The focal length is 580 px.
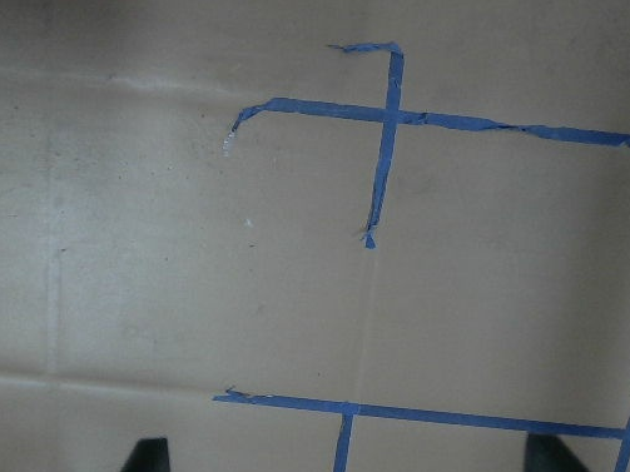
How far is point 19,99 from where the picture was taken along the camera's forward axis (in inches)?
16.51

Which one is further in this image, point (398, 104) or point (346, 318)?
point (346, 318)

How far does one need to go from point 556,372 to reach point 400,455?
0.480ft

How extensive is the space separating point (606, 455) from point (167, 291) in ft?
1.29

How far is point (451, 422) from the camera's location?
487 mm

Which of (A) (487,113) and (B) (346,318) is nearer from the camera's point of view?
(A) (487,113)

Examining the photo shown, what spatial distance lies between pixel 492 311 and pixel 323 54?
23.8 centimetres

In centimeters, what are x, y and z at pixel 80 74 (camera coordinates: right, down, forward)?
(-16.9, -11.7, 41.7)

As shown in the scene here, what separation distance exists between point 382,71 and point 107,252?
24.9 cm

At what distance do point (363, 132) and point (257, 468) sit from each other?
0.967 ft

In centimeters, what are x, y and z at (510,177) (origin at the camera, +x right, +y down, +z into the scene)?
(14.7, -4.4, 44.2)

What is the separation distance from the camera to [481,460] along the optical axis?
49.6 cm

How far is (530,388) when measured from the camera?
1.581 ft

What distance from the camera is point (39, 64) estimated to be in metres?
0.41

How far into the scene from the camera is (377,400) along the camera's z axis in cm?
48.1

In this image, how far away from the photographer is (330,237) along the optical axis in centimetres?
44.9

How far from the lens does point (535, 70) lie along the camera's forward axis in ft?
1.40

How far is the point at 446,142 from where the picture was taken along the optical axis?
43.5 cm

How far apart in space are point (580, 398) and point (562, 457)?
0.40m

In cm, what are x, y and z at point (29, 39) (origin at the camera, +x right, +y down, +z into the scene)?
(-20.4, -14.1, 41.0)

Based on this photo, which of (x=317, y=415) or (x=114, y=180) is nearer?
(x=114, y=180)
